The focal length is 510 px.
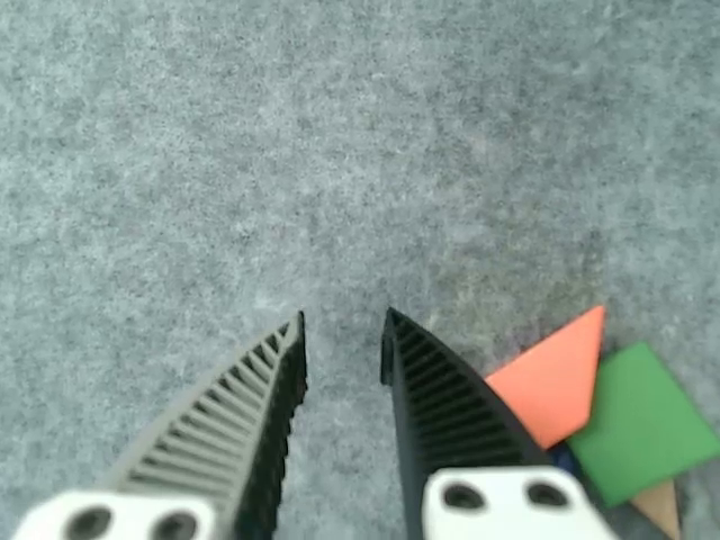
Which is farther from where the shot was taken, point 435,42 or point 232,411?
point 435,42

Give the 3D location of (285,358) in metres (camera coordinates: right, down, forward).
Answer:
(-0.016, 0.019, 0.110)

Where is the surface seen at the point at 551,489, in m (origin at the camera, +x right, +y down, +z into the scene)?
(0.029, 0.032, 0.076)

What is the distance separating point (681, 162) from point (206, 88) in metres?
0.162

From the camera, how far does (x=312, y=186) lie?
0.168 metres

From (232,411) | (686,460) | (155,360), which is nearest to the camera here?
(232,411)

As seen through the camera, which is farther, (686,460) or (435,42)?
(435,42)

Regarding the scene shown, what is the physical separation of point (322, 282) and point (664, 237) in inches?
4.45

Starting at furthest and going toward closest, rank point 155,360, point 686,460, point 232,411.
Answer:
point 155,360 → point 686,460 → point 232,411

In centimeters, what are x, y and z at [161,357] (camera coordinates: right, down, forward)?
(-6.2, 2.7, 16.1)

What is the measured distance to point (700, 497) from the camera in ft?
0.512

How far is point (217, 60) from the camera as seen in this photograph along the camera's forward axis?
6.86 inches

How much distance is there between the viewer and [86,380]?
0.161 m

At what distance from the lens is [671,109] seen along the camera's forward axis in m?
0.173

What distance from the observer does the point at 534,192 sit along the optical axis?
16.9 cm

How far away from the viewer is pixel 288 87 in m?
0.173

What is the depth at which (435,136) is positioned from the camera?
0.171m

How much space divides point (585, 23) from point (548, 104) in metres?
0.033

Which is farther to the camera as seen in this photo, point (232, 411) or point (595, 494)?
point (595, 494)

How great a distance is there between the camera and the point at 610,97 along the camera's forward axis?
0.568ft

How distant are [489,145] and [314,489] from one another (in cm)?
12.5

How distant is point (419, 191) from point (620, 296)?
0.073 metres

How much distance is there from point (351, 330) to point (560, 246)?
7.4 cm
